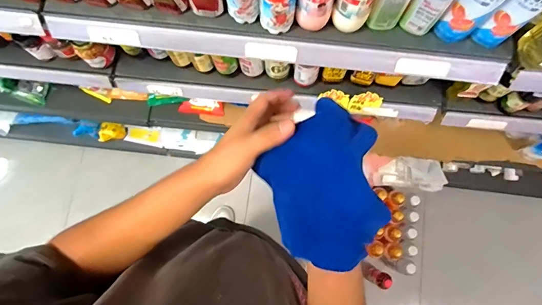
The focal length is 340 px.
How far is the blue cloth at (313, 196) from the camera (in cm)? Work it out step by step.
Edges: (265, 152), (365, 257)
Real size ≈ 16.3 cm
Size in pixels = √((365 − 265)² + (257 − 152)²) = 145 px
Depth = focal length × real size / size in pixels = 340 × 16.3 / 145 = 38.2 cm
